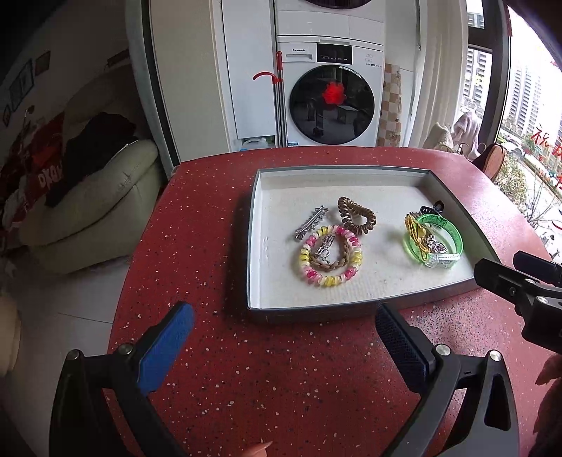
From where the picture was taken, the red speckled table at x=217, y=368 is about 15.4 cm away.
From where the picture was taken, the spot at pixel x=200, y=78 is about 64.0 cm away.
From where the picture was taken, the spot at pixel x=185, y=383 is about 14.3 cm away.
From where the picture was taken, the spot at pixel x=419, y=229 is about 22.1 cm away.
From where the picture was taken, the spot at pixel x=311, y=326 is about 17.8 cm away.
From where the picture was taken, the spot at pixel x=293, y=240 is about 24.4 cm away.
